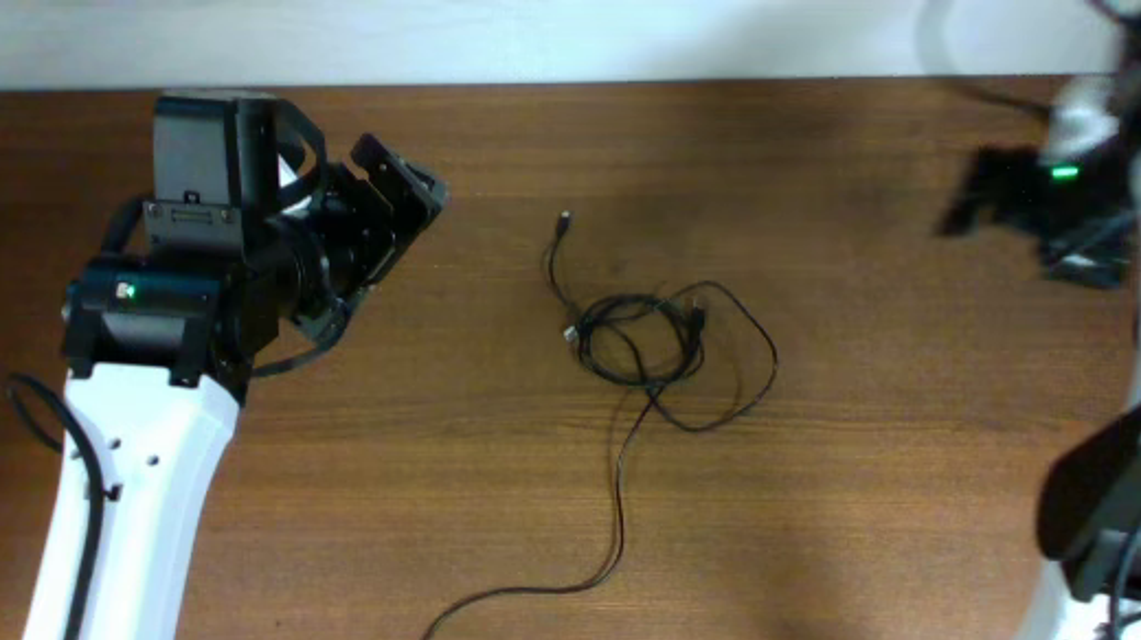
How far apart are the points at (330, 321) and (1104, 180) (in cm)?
52.1
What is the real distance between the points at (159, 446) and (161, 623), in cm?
7.7
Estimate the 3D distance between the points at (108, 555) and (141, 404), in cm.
6.7
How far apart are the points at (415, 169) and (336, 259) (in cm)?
10.3
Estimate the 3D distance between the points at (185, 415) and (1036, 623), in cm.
51.7
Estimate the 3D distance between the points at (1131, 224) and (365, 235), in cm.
56.3
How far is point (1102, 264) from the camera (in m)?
0.738
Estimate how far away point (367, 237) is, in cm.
60.9
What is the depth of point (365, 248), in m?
0.612
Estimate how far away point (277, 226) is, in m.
0.569
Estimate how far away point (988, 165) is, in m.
0.764
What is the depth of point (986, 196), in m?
0.759
